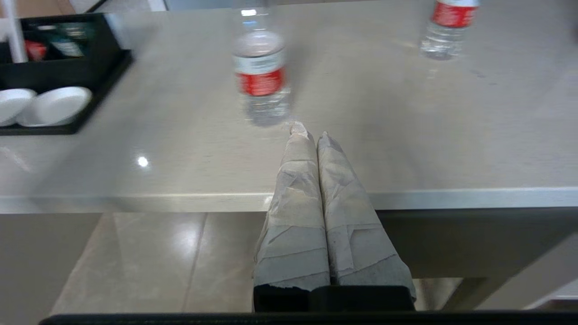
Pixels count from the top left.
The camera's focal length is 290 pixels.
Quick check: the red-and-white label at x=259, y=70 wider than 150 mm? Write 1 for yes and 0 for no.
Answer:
0
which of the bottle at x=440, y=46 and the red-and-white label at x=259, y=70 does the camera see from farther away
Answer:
the bottle
